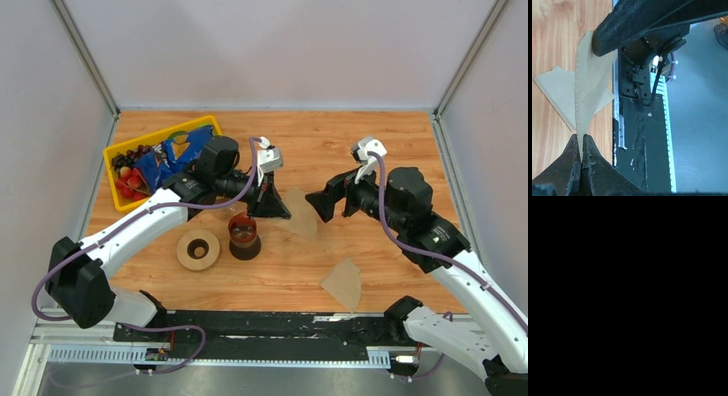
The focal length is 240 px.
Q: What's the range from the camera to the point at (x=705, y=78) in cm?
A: 64.3cm or so.
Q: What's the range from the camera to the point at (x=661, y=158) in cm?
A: 47.4cm or so.
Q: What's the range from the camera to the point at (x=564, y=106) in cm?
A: 40.7cm or so.
